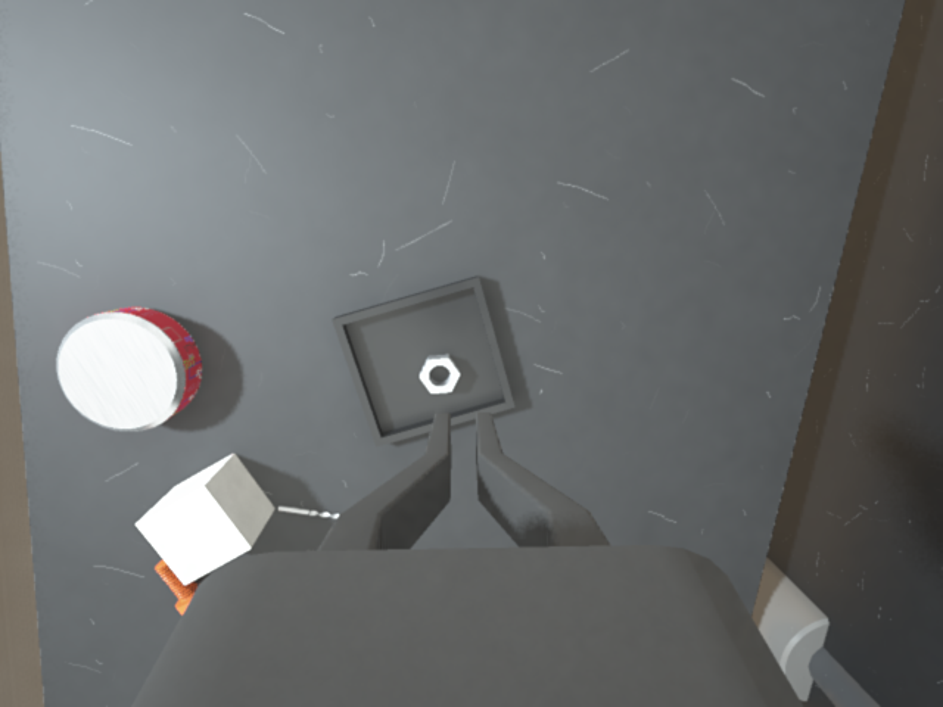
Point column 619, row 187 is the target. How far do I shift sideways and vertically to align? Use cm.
11.5 cm to the right, then 3.5 cm up.
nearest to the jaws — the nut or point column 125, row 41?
The nut.
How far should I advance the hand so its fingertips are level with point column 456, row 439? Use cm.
23.1 cm.
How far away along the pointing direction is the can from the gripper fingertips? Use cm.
20.3 cm.
